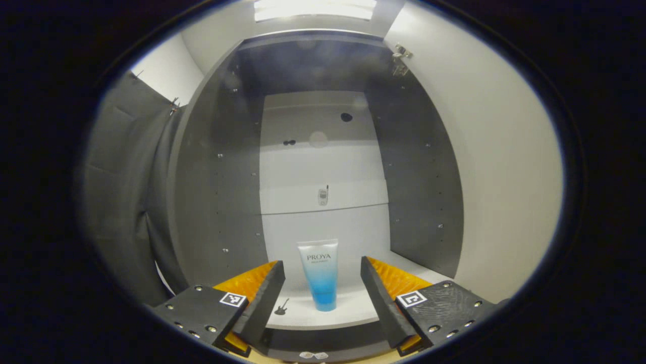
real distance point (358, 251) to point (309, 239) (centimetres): 14.7
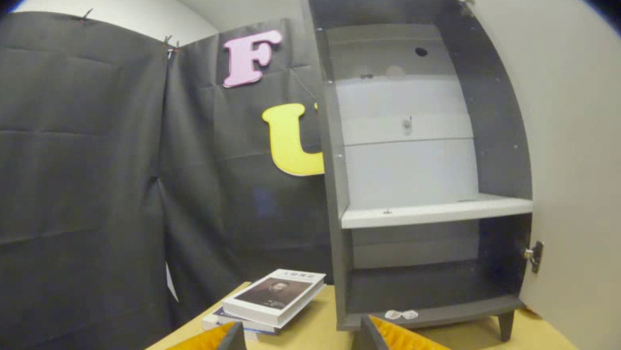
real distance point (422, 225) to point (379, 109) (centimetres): 37.8
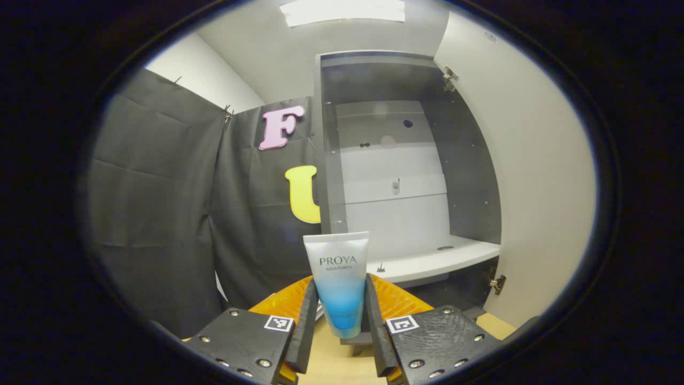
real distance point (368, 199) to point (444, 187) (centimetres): 28.7
